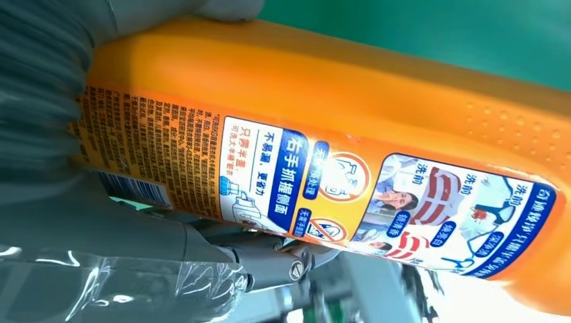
Straight-line distance, the spot at pixel (291, 97) to the spot at pixel (223, 108) in millimeters?
=> About 20 mm
Report the point-to-point distance between the spot at pixel (463, 160) and the spot at pixel (373, 132). In millimeters, please.
=> About 26 mm
Depth estimate for the spot at pixel (237, 77), please. In millimeters, please.
=> About 82 mm
At what distance from the camera does the spot at pixel (274, 101) appear in millimeters?
=> About 82 mm
